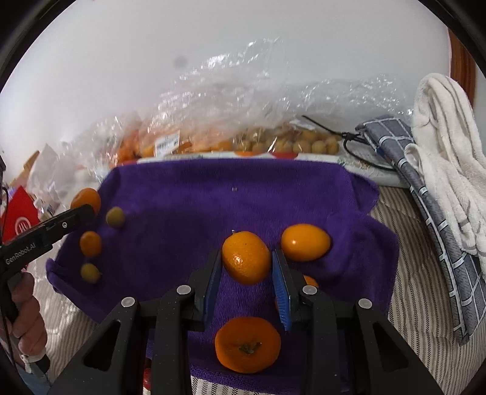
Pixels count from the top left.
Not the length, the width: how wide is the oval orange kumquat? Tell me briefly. Probably around 3.1 cm.
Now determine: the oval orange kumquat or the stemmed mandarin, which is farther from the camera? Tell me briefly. The oval orange kumquat sits farther back.
